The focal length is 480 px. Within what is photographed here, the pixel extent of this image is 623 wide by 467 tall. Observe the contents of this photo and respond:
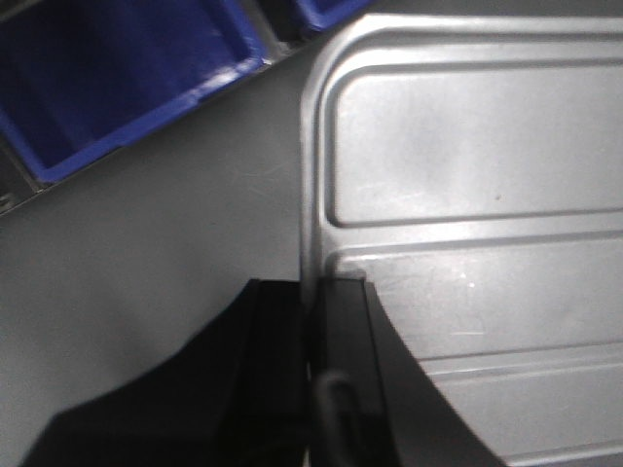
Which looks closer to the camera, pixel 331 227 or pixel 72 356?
pixel 331 227

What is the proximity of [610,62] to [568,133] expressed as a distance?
2.1cm

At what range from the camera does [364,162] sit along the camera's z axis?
125mm

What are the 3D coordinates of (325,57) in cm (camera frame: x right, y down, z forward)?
(0.6, -3.7, 11.6)

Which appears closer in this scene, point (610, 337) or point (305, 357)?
point (305, 357)

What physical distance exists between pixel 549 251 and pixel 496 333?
0.03 metres

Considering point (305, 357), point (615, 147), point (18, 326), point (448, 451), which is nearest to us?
point (448, 451)

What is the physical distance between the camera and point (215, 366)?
0.253ft

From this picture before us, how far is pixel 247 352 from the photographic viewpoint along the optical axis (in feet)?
0.28

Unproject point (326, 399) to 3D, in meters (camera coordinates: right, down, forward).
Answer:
(0.004, 0.027, 0.070)

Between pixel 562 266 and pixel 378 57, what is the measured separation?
0.08 metres

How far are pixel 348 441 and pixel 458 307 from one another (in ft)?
0.26

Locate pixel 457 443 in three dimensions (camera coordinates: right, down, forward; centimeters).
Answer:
(2.0, 3.0, 6.2)

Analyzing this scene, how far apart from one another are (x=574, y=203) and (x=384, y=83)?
6.3 centimetres

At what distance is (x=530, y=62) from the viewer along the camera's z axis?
0.12m

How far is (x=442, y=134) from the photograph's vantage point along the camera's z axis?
12.6 centimetres

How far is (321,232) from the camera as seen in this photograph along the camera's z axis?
12.6cm

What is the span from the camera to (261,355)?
0.283 feet

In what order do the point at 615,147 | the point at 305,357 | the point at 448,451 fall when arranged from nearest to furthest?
the point at 448,451 → the point at 305,357 → the point at 615,147

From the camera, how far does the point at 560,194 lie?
0.433 ft

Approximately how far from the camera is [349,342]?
0.290 feet

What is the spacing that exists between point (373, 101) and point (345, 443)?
82 millimetres

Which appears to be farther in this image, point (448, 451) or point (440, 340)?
point (440, 340)
